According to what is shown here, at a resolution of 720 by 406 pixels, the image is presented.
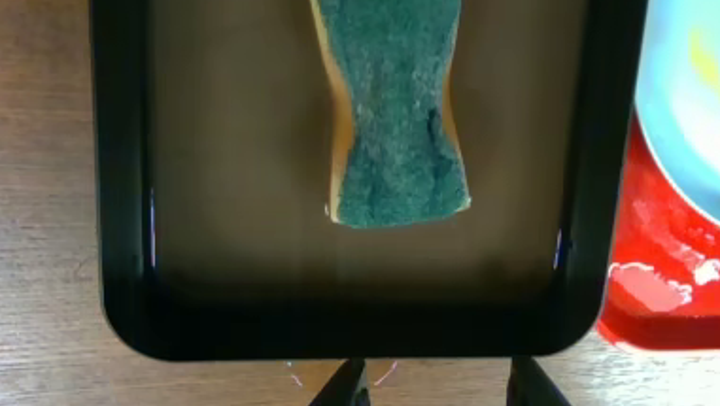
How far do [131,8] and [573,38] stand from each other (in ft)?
0.561

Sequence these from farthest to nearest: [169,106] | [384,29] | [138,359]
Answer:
[138,359] → [169,106] → [384,29]

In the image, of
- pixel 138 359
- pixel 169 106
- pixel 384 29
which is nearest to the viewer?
pixel 384 29

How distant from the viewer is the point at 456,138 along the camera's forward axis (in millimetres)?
238

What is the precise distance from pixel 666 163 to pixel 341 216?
0.141 m

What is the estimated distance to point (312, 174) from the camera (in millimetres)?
260

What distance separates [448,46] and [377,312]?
0.121 metres

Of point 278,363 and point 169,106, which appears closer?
point 169,106

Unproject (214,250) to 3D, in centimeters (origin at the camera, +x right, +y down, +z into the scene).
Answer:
(-5.9, 1.9, 26.8)

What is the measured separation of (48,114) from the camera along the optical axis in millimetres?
252

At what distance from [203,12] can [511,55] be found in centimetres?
12.3

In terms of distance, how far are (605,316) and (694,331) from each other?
49 millimetres

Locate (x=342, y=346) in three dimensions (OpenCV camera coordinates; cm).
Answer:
(-0.6, 6.2, 27.2)

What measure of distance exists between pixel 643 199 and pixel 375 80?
0.135m

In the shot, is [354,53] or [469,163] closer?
[354,53]

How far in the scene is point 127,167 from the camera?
9.22 inches

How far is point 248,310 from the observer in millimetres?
276

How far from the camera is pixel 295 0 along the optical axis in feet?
0.789

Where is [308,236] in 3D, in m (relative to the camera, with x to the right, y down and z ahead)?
(-0.021, 0.014, 0.268)

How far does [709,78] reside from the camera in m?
0.253

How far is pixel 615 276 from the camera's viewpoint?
27.6cm

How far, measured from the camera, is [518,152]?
259 mm

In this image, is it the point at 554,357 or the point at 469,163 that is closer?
the point at 469,163
